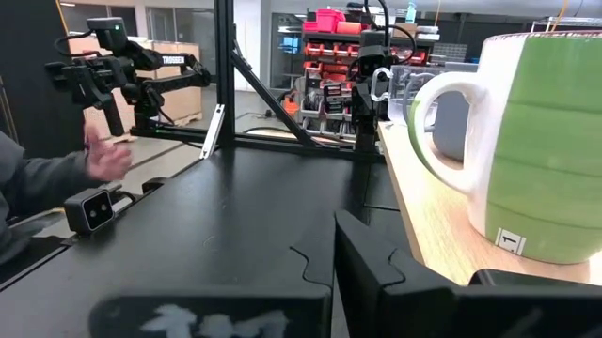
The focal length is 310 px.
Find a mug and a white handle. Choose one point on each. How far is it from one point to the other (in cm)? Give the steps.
Mug: pixel (528, 179), depth ≈ 13.6 cm
White handle: pixel (452, 81), depth ≈ 15.4 cm
Gap across the image ≈ 5.5 cm
Depth gap = 15.4 - 13.6 = 1.8 cm
Straight-line distance = sqrt(gap across the image^2 + depth gap^2) = sqrt(5.5^2 + 1.8^2) = 5.8 cm
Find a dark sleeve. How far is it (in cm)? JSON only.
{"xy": [47, 179], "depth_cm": 54.6}
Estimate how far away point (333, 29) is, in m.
1.900
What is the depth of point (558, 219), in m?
0.135
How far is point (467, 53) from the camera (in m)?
3.049
